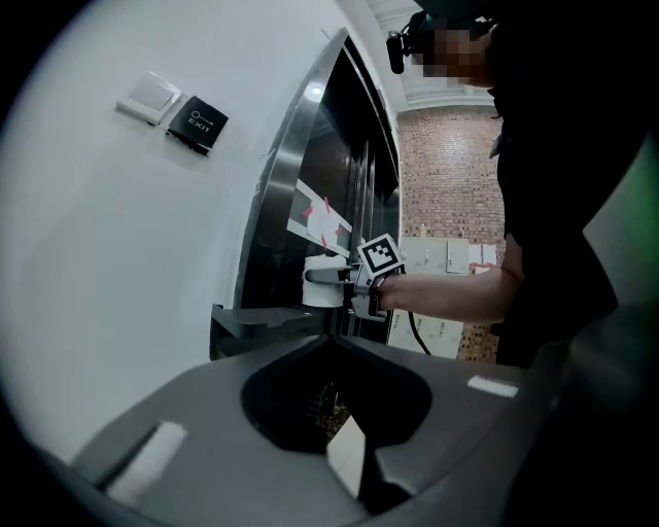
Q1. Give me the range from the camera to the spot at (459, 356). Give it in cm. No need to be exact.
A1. Roughly 134 centimeters

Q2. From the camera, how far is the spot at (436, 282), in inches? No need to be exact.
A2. Roughly 8 inches

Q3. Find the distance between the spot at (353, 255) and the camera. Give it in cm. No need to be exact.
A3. Roughly 45 centimeters

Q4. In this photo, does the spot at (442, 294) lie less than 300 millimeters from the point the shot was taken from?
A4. Yes

